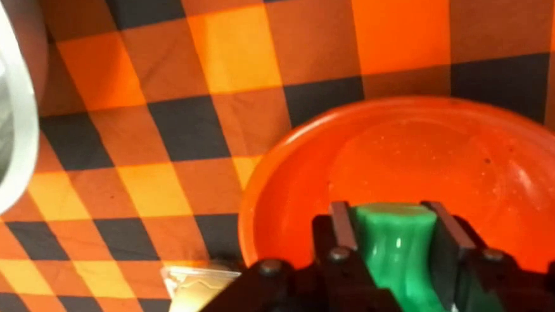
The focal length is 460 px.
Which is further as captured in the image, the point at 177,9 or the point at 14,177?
the point at 177,9

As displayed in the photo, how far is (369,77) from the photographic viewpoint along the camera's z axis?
224 millimetres

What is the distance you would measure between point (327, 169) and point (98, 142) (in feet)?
0.469

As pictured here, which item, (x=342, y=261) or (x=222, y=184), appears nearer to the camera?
(x=342, y=261)

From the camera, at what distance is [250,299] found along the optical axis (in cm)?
10.6

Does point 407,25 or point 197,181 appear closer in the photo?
point 407,25

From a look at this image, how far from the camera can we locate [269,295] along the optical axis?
0.107 meters

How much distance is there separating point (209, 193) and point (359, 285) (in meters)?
0.193

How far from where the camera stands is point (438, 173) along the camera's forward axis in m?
0.237

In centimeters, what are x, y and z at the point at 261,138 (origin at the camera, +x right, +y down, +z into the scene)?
(-0.9, -0.9, 25.8)

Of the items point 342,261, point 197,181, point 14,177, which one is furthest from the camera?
point 197,181

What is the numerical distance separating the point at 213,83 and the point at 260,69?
0.028 m

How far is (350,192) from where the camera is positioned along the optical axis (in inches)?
10.03

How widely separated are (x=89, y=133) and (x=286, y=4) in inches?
5.84

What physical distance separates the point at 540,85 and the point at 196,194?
19.8 cm

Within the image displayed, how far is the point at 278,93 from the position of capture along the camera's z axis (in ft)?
0.790

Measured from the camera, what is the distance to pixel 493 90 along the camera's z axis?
0.211 metres

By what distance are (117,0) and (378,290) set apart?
0.200 m

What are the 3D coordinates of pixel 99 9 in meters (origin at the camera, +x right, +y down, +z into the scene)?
(-0.089, -0.074, 0.244)

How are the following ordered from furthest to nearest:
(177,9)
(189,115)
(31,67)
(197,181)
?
(197,181)
(189,115)
(177,9)
(31,67)

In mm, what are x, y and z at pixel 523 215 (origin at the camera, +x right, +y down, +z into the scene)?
(123, 30, 226)

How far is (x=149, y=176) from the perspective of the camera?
0.295 m

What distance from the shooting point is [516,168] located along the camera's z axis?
0.714 feet
